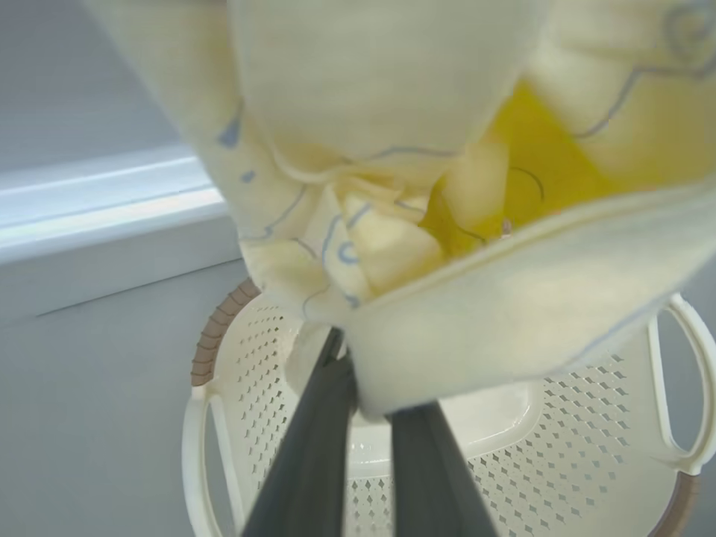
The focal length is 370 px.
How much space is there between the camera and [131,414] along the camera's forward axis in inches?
14.54

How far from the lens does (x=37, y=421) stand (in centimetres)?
36.3

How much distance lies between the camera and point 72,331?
0.361 meters

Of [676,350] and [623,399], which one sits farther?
[676,350]

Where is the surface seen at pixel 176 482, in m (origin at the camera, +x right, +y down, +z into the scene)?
(-0.186, 0.220, 0.372)

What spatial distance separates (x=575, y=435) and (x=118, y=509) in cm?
44.5

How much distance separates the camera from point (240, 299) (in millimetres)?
206

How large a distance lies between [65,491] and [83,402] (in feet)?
0.317

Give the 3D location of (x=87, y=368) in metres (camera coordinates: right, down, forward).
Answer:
(-0.271, 0.100, 0.364)

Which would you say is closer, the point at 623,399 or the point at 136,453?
the point at 623,399

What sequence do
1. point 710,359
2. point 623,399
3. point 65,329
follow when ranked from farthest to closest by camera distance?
point 65,329 > point 623,399 > point 710,359

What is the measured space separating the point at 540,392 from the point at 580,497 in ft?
0.299

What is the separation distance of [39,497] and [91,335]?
18.2 cm

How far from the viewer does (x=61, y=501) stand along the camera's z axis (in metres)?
0.367

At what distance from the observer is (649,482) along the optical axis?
0.756 feet

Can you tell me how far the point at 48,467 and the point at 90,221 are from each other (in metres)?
0.393

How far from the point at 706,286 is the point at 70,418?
2.317 feet

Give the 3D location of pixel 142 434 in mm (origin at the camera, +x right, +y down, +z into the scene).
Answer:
(-219, 169, 371)

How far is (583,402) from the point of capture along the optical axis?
287 mm

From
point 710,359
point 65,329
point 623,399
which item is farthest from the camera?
point 65,329

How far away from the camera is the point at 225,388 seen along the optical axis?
25.2cm

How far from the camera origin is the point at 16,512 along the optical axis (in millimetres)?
365
